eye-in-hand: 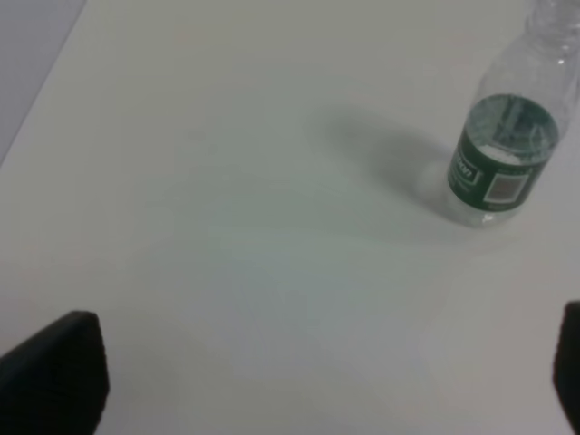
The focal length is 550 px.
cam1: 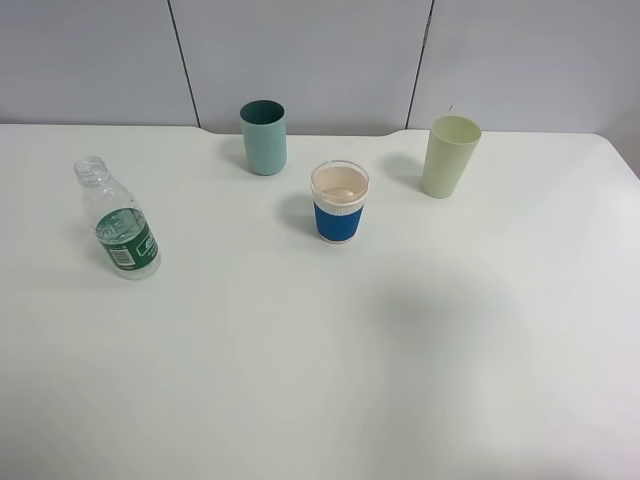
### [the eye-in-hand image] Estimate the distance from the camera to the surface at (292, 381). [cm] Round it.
37

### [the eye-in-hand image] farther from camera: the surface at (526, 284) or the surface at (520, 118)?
surface at (526, 284)

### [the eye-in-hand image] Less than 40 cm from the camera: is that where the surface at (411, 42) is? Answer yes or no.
No.

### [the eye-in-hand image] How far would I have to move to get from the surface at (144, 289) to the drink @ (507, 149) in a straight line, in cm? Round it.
27

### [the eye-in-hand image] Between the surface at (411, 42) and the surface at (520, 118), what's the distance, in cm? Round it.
27

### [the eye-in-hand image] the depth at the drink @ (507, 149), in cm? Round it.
36

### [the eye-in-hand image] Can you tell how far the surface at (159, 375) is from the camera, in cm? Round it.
37

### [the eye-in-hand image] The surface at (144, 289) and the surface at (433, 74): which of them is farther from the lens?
surface at (433, 74)

